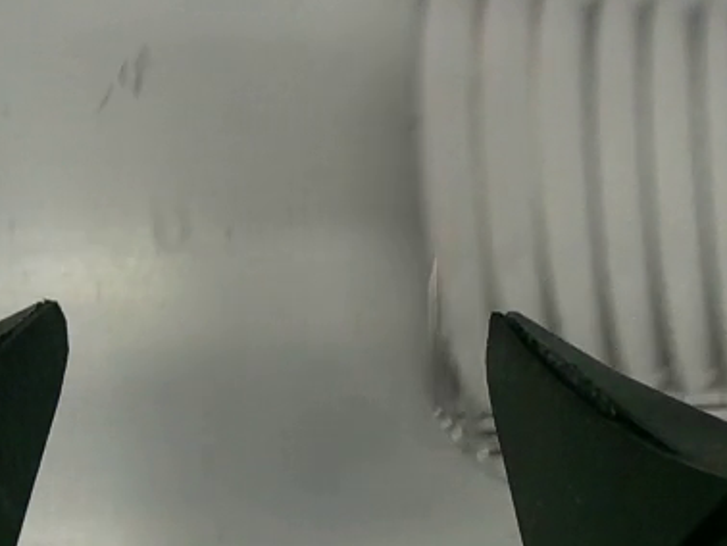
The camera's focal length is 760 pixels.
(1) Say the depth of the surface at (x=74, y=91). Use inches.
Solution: 15.6 in
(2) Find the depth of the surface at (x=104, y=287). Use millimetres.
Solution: 394 mm
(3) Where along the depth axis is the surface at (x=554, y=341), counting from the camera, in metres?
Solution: 0.123 m
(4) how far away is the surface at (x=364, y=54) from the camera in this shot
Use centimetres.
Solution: 44.2 cm
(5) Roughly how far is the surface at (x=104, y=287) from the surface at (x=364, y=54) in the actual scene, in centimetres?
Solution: 20.1 cm
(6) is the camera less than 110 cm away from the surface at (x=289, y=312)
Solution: yes
